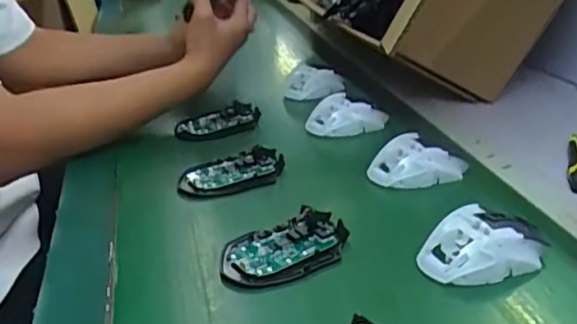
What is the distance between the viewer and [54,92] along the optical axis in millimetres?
693

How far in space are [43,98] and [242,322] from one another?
1.339 ft

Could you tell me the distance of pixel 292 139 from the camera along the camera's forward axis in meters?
0.72

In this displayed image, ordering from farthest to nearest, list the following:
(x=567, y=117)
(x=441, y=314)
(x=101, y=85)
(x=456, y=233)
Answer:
(x=567, y=117), (x=101, y=85), (x=456, y=233), (x=441, y=314)

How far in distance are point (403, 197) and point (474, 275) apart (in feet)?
0.53

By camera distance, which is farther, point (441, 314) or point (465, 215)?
point (465, 215)

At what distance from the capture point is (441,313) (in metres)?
0.44

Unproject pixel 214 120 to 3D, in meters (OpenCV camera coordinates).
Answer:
(-0.098, -0.055, 0.779)

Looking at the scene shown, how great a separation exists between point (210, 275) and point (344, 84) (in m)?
0.55

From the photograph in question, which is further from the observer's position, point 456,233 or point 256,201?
point 256,201

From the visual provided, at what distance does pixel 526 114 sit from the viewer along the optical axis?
0.80m

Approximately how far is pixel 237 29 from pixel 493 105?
36.6 cm

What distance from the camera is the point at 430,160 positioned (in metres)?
0.62

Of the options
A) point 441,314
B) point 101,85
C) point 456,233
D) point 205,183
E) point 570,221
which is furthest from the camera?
point 101,85

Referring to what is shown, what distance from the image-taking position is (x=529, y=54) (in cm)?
87.1

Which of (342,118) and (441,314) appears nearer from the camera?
(441,314)

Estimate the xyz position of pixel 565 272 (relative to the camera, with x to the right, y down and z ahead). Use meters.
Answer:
(0.230, 0.092, 0.491)

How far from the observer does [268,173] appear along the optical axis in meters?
0.64

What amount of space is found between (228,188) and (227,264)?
0.14m

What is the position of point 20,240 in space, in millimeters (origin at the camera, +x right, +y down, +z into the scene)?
(-351, 103, 771)

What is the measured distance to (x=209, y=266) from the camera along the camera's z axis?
0.49 meters

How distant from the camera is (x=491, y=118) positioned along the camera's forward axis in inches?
30.65

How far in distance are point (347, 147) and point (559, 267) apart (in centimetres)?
29.2
